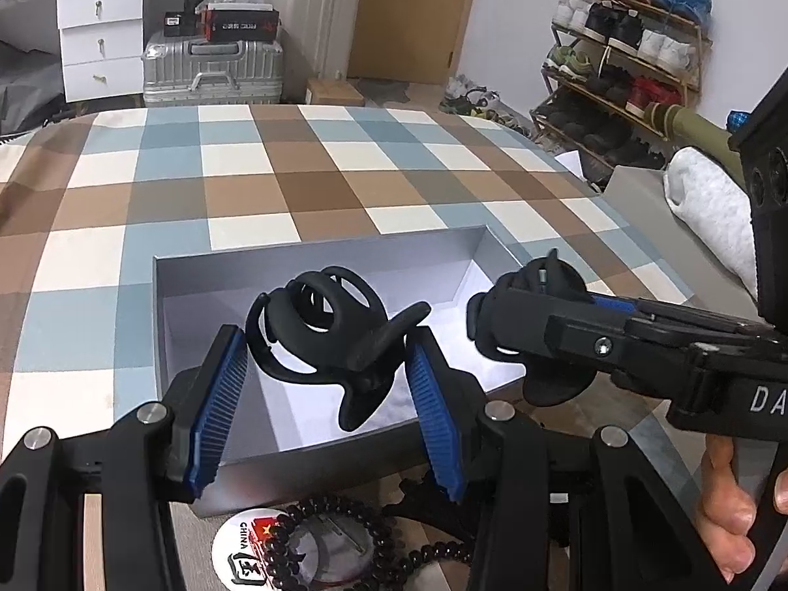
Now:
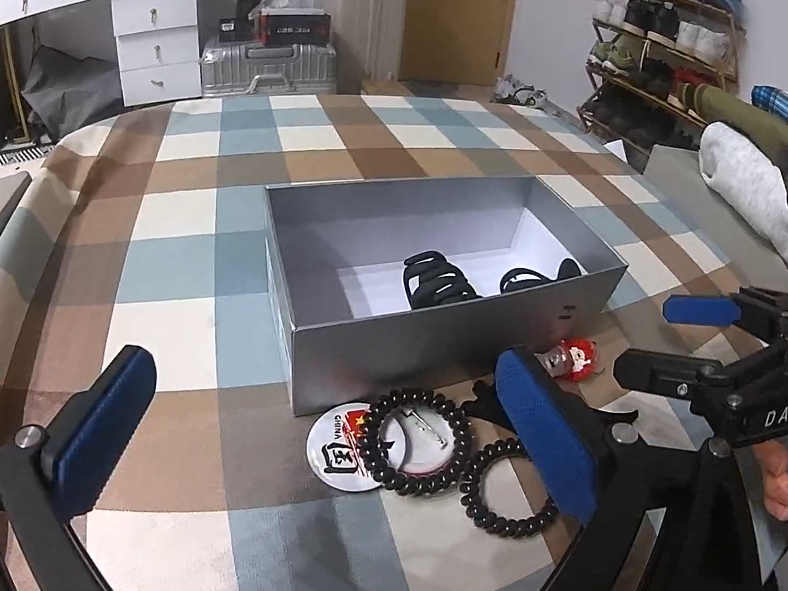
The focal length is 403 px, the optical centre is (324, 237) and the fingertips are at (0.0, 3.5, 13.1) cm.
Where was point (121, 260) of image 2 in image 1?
[20, 318]
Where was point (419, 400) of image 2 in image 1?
[333, 510]
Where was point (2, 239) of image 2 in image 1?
out of view
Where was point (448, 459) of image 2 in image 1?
[367, 569]
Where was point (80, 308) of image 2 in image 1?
out of view
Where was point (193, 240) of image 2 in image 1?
[95, 293]
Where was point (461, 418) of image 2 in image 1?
[382, 525]
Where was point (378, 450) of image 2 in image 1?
[286, 569]
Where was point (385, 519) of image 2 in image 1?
out of view
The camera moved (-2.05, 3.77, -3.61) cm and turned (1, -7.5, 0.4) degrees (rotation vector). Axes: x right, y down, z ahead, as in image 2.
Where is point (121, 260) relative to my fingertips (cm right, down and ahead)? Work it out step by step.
In image 1: (20, 318)
Lens distortion: too large to triangulate
Depth by eye ≈ 24.7 cm
Right of the camera ≈ -13.8 cm
Down from the camera ≈ 1.6 cm
Offset = (right, down, depth) − fingertips = (-13.8, 1.6, 24.7) − (0.0, 3.5, 13.1) = (-13.8, -1.9, 11.6) cm
Would the fingertips close on that exact spot? no
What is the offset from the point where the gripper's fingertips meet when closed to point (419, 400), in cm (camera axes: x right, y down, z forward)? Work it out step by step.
In image 1: (333, 510)
Lens distortion: too large to triangulate
Depth by eye ≈ 16.6 cm
Right of the camera ≈ 4.2 cm
Down from the camera ≈ 7.3 cm
Offset = (right, down, depth) − fingertips = (4.2, 7.3, 16.6) − (0.0, 3.5, 13.1) = (4.2, 3.8, 3.5) cm
Would the fingertips close on that exact spot? no
